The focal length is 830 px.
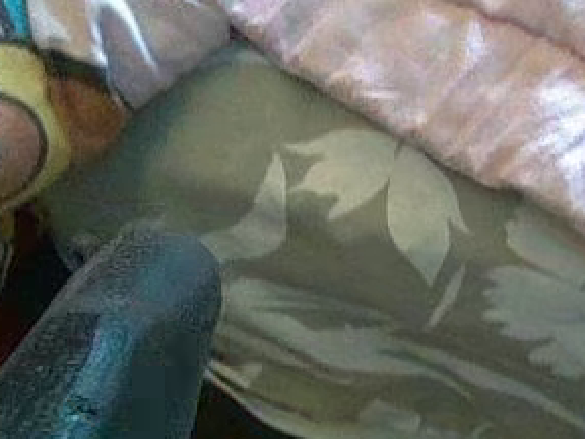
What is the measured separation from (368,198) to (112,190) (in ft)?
0.335

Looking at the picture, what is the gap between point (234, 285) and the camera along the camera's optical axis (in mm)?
334

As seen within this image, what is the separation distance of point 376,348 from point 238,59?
128 mm

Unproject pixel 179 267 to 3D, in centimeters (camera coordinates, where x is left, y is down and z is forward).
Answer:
(1.2, 0.5, 9.1)

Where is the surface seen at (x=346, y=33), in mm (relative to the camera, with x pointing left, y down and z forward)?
(-18, -61, 276)

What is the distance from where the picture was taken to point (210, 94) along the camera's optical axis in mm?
294

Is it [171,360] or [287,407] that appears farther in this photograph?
[287,407]

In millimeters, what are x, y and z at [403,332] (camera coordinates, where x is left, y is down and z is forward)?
(-42, 44, 317)

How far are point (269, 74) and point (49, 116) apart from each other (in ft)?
0.236

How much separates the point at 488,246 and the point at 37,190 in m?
0.149

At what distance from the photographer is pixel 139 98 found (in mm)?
287

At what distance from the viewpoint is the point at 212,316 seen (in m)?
0.097

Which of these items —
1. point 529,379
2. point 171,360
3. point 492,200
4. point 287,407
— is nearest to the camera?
point 171,360

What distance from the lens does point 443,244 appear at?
271mm

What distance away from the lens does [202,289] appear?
0.303 feet

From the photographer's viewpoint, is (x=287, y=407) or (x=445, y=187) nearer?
(x=445, y=187)

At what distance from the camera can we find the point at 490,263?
0.267m

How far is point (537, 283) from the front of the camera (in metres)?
0.262

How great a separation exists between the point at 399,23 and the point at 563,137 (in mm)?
68

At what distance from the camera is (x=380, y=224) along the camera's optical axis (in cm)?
27.8

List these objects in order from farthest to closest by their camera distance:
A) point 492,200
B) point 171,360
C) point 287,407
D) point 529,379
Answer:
point 287,407
point 529,379
point 492,200
point 171,360

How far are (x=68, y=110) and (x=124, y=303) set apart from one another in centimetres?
21.1
